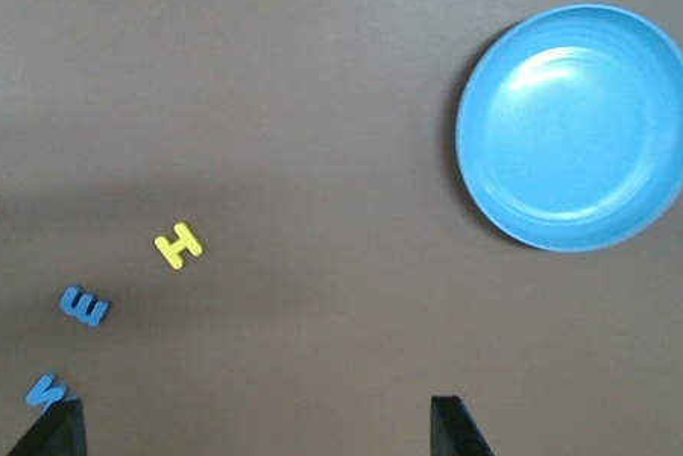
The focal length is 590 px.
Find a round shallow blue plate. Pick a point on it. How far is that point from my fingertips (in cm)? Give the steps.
Where the fingertips would meet: pixel (259, 406), depth ≈ 16.4 cm
Round shallow blue plate: pixel (579, 117), depth ≈ 48.2 cm
Forward = object depth − fingertip depth = 48.2 − 16.4 = 31.8 cm
Right of the fingertips ≈ 24.3 cm
Down from the fingertips ≈ -12.1 cm
Distance = √(forward² + right² + down²) = √(31.8² + 24.3² + (-12.1)²) = 41.8 cm
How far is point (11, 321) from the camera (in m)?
0.506
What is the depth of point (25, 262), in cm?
49.7
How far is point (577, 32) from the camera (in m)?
0.468
